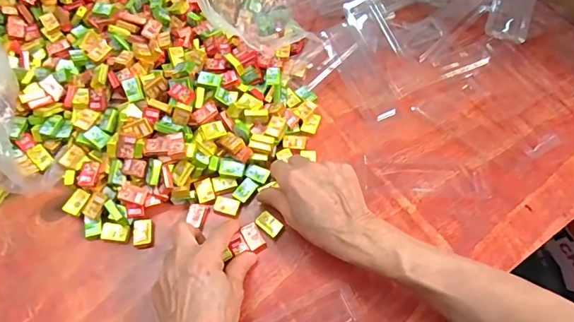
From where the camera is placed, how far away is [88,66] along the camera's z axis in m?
0.483

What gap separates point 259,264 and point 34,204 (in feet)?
0.810

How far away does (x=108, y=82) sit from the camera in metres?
0.468

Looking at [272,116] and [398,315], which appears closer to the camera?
[398,315]

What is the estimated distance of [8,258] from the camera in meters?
0.418

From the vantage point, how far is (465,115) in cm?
48.4

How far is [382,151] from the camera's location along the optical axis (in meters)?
0.464

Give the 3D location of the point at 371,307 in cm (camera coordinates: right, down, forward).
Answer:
(7.9, 13.6, 38.4)

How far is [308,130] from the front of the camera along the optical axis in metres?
0.472

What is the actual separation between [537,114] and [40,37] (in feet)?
2.022

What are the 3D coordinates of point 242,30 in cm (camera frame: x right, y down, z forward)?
(-5.7, -16.7, 52.6)

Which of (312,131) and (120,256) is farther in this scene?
(312,131)

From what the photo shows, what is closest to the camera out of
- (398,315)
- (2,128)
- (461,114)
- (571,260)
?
(398,315)

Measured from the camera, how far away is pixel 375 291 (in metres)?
0.391

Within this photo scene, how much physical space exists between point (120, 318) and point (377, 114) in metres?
0.341

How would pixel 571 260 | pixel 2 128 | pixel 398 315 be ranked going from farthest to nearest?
1. pixel 571 260
2. pixel 2 128
3. pixel 398 315

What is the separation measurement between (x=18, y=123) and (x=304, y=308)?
368 millimetres

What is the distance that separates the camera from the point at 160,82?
0.465 meters

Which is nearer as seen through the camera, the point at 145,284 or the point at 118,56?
the point at 145,284

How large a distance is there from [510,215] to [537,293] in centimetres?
12.9

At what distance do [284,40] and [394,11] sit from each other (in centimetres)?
15.2

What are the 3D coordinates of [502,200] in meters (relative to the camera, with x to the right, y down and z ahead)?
(0.229, 0.042, 0.433)

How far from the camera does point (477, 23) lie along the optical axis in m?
0.529
